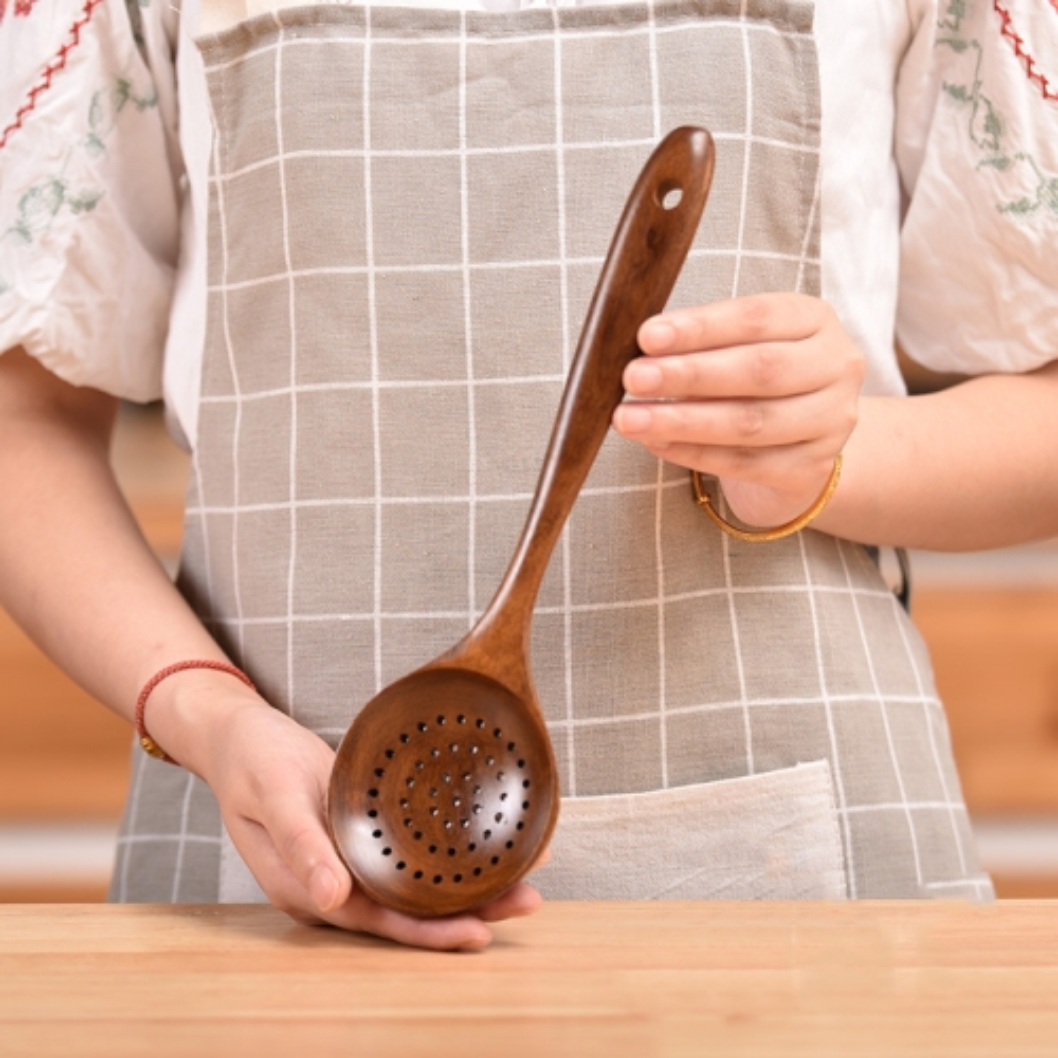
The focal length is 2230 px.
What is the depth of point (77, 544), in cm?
108.6
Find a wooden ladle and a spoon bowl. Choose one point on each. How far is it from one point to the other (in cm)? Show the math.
Wooden ladle: at (475, 699), depth ≈ 87.0 cm
Spoon bowl: at (445, 792), depth ≈ 86.3 cm
Offset in the image plane ≈ 3.7 cm
Depth offset = 87.0 − 86.3 = 0.7 cm
Distance = √(offset in the image plane² + depth offset²) = √(3.7² + 0.7²) = 3.8 cm
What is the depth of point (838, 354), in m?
0.892
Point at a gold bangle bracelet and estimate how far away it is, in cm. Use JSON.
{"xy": [779, 527], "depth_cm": 98.7}
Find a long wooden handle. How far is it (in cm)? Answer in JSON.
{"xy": [606, 356], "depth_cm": 86.3}
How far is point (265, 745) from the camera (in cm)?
91.0
